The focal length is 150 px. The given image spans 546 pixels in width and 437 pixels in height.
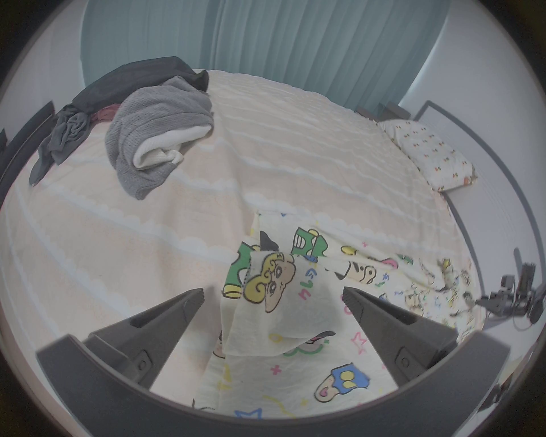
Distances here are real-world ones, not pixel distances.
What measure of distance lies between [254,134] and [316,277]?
10.33 inches

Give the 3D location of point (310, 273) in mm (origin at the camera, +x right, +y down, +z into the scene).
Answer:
(33, 47, 120)

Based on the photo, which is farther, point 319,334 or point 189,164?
point 189,164

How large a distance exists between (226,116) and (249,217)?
27.4 cm

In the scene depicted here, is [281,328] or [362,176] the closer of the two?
[281,328]

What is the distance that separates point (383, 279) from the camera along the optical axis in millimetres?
128

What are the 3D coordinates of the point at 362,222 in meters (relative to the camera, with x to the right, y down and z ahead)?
(0.137, 0.005, 0.202)

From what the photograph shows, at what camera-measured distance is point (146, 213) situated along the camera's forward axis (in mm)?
131

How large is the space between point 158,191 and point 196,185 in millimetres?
47

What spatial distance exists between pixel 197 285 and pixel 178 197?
3.88 inches

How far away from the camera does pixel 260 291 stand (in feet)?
0.310

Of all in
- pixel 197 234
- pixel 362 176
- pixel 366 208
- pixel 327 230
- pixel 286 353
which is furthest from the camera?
pixel 362 176

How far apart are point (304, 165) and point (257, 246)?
174mm

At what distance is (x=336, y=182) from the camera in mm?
231

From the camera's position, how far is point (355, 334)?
0.337 ft

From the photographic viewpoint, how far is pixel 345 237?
6.34 inches

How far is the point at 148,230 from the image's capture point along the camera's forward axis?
0.121m

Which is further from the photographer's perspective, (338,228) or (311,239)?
(338,228)

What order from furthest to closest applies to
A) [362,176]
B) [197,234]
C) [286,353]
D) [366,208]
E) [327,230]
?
[362,176] > [366,208] > [327,230] > [197,234] > [286,353]

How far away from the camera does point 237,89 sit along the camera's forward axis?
437 millimetres

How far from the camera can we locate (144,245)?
11.3cm

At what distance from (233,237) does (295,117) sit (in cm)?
40.2

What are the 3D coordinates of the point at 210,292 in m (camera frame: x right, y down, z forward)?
(-0.051, 0.061, 0.110)
